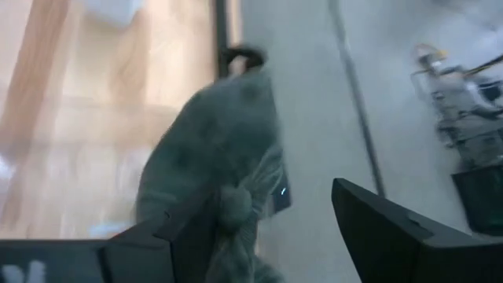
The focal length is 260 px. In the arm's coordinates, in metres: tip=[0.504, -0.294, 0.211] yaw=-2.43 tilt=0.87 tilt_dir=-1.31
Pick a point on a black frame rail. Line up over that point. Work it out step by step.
Black frame rail: pixel (222, 31)
Going straight down, the gripper lands at: (174, 225)
Gap right in the image ≈ 0.036 m
Gap up in the image ≈ 0.290 m
Image right, in the arm's axes = (cos(yaw), sin(yaw)) = (cos(-2.43), sin(-2.43)) = (-0.757, -0.653)
Image up, in the arm's axes = (-sin(yaw), cos(yaw)) = (0.653, -0.757)
Move = gap right * image right + gap up * image up = 0.036 * (-0.757, -0.653) + 0.290 * (0.653, -0.757) = (0.162, -0.243) m
New position = tip + move = (0.504, -0.294) + (0.162, -0.243) = (0.666, -0.537) m
Distance to move = sqrt(0.162^2 + (-0.243)^2) = 0.292 m
Lined up already (within 0.02 m)? 0.292 >= 0.02, so no
